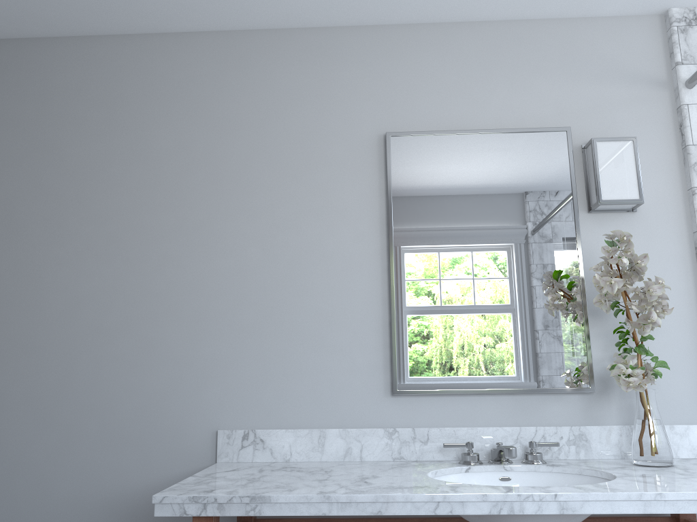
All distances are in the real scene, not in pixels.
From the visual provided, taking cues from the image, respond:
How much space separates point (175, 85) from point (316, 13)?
0.63m

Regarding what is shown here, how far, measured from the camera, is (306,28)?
7.97 ft

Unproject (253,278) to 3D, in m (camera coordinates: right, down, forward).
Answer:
(-0.35, 0.06, 2.23)

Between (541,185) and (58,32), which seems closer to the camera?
(541,185)

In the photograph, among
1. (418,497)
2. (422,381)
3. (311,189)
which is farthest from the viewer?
(311,189)

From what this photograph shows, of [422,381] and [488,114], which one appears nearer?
[422,381]

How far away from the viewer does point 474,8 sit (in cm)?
232

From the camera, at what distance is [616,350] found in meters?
2.13

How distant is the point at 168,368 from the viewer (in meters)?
2.18

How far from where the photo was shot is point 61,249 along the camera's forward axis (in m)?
2.29

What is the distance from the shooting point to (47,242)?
7.52 feet

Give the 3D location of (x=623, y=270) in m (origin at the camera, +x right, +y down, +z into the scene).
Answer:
(0.86, 0.03, 1.88)

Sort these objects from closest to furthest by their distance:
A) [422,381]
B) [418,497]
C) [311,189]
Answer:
[418,497]
[422,381]
[311,189]

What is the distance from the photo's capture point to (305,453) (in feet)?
6.83

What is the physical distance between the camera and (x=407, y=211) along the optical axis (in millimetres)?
2232

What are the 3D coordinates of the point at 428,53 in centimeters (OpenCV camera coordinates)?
(32, -82, 238)

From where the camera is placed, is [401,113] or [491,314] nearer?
[491,314]

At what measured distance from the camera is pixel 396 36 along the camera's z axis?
7.89 ft

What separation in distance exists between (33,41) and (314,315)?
162 cm

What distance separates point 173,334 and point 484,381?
1.13 m

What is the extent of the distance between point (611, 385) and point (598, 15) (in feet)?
4.69

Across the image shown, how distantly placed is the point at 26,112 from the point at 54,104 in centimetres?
11

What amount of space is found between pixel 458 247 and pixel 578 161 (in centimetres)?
57
